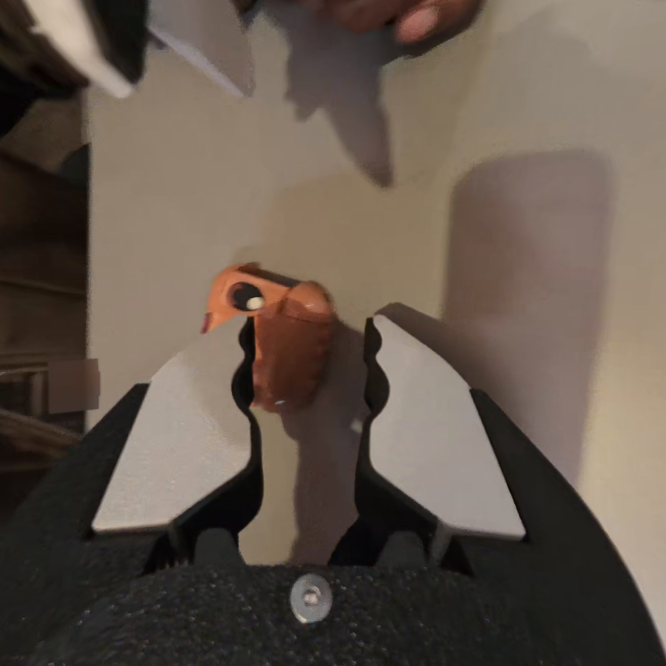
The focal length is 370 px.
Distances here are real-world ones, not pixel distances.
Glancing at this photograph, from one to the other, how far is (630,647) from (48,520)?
89 mm

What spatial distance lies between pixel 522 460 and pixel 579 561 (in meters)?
0.020

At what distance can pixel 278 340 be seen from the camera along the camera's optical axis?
0.152m

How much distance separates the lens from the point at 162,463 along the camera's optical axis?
0.228 feet

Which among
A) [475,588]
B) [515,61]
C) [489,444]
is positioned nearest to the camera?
[475,588]

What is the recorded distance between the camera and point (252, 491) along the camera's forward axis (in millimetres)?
73

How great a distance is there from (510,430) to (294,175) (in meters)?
0.145

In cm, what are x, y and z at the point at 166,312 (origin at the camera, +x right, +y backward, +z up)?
(-10.1, -21.5, 1.2)

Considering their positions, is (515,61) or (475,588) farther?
(515,61)

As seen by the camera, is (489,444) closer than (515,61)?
Yes

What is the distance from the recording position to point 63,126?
4.948ft

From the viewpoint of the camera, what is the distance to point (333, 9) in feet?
0.419

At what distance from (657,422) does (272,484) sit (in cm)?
15.1

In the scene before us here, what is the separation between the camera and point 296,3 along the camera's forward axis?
179 millimetres

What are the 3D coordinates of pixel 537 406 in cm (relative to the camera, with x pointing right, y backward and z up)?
(6.9, -13.0, -2.6)

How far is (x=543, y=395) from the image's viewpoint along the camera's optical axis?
0.423 feet

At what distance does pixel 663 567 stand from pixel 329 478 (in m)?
0.113

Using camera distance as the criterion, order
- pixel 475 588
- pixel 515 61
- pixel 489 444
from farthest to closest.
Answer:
1. pixel 515 61
2. pixel 489 444
3. pixel 475 588

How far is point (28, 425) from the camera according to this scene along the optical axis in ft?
0.821

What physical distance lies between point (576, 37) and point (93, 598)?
190mm

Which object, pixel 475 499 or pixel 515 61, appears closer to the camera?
pixel 475 499

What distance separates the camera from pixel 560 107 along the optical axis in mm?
128

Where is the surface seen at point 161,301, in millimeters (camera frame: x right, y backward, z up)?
(-105, -217, 19)
